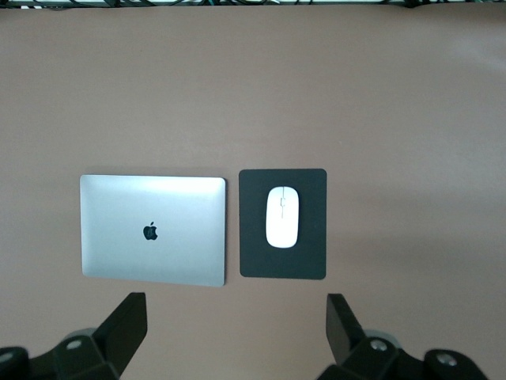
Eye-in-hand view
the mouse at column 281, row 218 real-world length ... 11.6 cm
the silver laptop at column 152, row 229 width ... 20.9 cm
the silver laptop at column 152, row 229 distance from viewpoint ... 60.7 cm
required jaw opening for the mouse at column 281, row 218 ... 6.0 cm
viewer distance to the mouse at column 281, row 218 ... 57.5 cm
